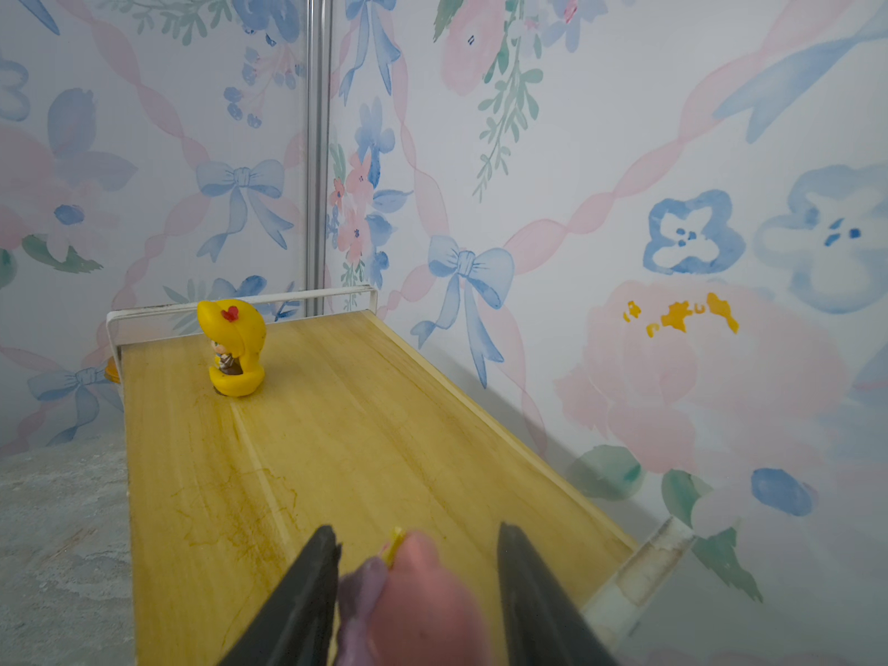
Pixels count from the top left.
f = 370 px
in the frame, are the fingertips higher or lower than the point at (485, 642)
Higher.
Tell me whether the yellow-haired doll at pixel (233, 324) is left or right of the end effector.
Left.
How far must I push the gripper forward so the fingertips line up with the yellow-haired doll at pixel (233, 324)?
12.8 cm.
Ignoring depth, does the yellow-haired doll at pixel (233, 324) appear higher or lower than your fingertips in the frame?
Higher.
